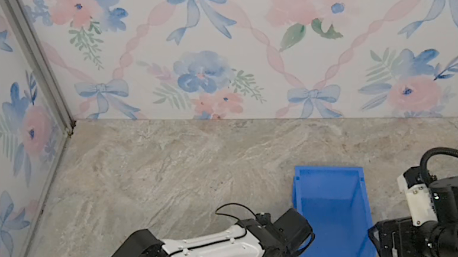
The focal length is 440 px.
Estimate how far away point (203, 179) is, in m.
1.104
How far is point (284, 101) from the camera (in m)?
1.210
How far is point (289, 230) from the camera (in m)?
0.750
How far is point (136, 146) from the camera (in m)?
1.176
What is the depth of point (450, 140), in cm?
118.8
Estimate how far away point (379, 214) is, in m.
1.040
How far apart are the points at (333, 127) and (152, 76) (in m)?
0.504
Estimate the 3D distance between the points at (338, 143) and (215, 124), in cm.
34.2
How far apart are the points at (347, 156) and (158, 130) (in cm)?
51.4
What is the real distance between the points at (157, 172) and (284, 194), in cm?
32.7
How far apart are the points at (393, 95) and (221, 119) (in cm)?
47.5
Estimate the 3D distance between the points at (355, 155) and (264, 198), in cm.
27.6
